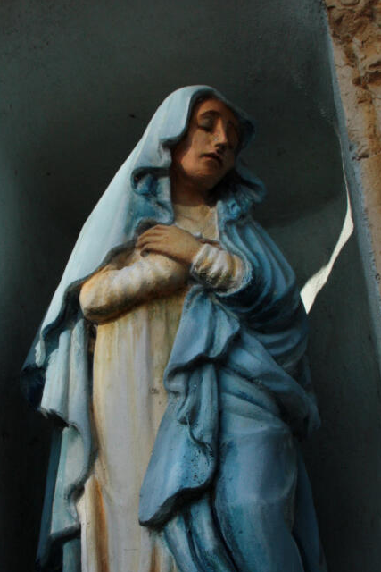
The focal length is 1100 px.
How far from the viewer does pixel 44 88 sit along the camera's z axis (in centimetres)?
443

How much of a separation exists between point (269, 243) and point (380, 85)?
63 centimetres

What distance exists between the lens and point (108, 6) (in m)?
4.36

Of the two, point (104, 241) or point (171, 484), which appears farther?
point (104, 241)

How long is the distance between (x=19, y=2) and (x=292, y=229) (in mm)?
1567

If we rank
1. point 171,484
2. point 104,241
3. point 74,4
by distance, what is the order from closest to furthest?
point 171,484 → point 104,241 → point 74,4

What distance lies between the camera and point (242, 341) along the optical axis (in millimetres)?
3282

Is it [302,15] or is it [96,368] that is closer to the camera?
[96,368]

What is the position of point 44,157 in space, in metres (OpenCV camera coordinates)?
(-0.61, -0.54, 4.58)

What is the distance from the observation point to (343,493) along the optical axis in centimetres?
403

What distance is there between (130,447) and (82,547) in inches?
12.6

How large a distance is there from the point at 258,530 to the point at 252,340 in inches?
23.5

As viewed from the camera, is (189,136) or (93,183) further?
(93,183)

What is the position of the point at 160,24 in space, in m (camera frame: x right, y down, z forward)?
(-0.12, -1.06, 4.47)

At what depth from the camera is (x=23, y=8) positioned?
4.16 meters

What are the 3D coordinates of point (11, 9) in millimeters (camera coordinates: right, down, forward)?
(-675, -1041, 4108)

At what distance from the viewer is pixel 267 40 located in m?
4.40

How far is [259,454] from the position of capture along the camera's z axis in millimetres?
3096

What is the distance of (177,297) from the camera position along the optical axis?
3.43 metres

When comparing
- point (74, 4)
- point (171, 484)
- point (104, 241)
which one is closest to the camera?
point (171, 484)

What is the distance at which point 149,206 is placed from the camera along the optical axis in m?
3.61

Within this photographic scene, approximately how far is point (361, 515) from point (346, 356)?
62cm

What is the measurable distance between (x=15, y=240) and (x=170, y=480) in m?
1.53
